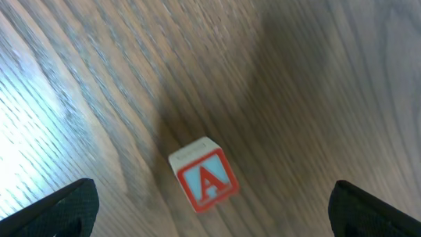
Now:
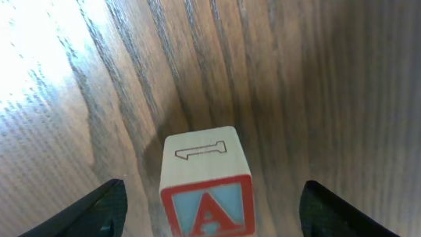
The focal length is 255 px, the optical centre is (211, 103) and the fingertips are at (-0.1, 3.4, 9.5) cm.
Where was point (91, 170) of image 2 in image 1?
[126, 196]
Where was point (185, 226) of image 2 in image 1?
[196, 194]
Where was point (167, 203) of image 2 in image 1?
[182, 181]
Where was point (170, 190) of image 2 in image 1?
[181, 170]
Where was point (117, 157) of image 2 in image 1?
[141, 181]
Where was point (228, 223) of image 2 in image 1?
[220, 184]
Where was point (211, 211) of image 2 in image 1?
[208, 178]
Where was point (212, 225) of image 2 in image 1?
[212, 189]
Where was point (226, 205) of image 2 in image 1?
[214, 172]
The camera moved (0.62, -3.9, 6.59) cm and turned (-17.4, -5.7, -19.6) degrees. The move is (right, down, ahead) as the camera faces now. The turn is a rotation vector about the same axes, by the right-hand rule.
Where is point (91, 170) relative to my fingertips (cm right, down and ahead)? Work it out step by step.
Same point in image 1: (126, 196)
Lens distortion: small
Corrected for the turn = (126, 196) rotated by (17.4, 5.7, 19.6) degrees = (145, 88)
Disparity in y = 88 - 170 = -82 px
Pixels from centre = 88 - 103 = -15 px
Depth = (focal length * move down - pixels from centre * move ahead) / disparity = (255 * (-3.9) - (-15) * 6.59) / (-82) = (-994.5 - (-98.85)) / (-82) = -895.65 / (-82) = 10.9 cm
Right of the camera = (x - centre x) * depth / focal length = (91 - 211) * 10.9 / 255 = -5.1 cm
Down from the camera = (y - centre y) * depth / focal length = (170 - 103) * 10.9 / 255 = 2.9 cm
From the fingertips = (right, down, depth) - fingertips = (-5.1, 2.9, 10.9) - (-0.1, 3.4, 9.5) = (-5.0, -0.5, 1.4) cm
Would the fingertips close on that exact spot? no
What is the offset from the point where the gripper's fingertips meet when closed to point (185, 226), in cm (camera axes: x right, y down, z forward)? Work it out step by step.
Same point in image 1: (196, 194)
Lens distortion: small
Corrected for the turn = (196, 194) rotated by (17.4, 5.7, 19.6) degrees = (206, 109)
Disparity in y = 109 - 226 = -117 px
Pixels from centre = 109 - 103 = 6 px
Depth = (focal length * move down - pixels from centre * move ahead) / disparity = (255 * (-3.9) - 6 * 6.59) / (-117) = (-994.5 - 39.54) / (-117) = -1034.04 / (-117) = 8.8 cm
Right of the camera = (x - centre x) * depth / focal length = (185 - 211) * 8.8 / 255 = -0.9 cm
Down from the camera = (y - centre y) * depth / focal length = (226 - 103) * 8.8 / 255 = 4.2 cm
From the fingertips = (right, down, depth) - fingertips = (-0.9, 4.2, 8.8) - (-0.1, 3.4, 9.5) = (-0.8, 0.8, -0.7) cm
Would the fingertips close on that exact spot? yes
